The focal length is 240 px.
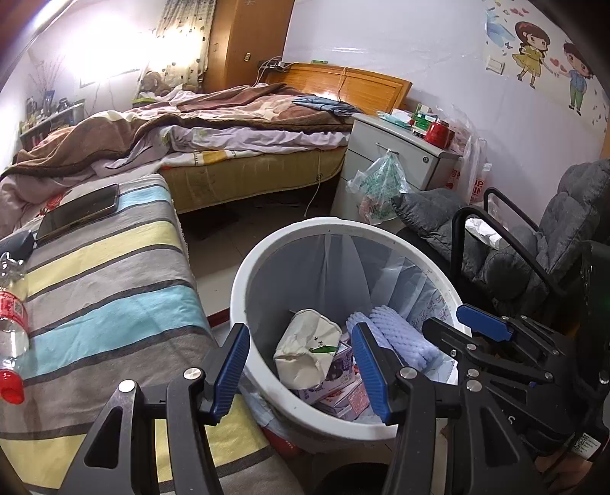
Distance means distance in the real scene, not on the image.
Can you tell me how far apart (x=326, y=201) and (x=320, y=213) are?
0.071m

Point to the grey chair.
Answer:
[534, 243]

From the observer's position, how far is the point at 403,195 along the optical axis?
523 mm

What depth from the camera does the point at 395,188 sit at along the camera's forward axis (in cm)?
75.1

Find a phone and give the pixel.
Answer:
(78, 215)

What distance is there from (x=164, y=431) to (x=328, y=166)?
997 mm

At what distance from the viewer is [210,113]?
3.222ft

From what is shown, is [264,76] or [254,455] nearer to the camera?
[254,455]

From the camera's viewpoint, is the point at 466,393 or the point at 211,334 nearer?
the point at 466,393

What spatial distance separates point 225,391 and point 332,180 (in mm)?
1076

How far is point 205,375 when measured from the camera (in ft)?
0.251

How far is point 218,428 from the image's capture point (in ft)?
0.372

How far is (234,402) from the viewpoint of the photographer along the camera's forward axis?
13.3cm

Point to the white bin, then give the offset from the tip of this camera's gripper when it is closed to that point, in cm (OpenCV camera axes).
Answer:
(345,224), offset (5.3, -8.6, 15.0)

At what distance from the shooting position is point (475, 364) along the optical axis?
0.100 metres

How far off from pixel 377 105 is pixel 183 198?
109.0cm

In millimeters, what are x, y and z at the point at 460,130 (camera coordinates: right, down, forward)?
(668, -580, 695)

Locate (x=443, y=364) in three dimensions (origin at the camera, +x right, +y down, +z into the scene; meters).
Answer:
(0.146, 0.101, 0.194)

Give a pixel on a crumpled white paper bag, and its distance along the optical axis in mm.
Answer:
(307, 348), 210 mm

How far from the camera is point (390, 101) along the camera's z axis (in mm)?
946

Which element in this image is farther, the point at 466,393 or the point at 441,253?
the point at 441,253

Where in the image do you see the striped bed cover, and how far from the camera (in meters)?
(114,289), 0.159 meters
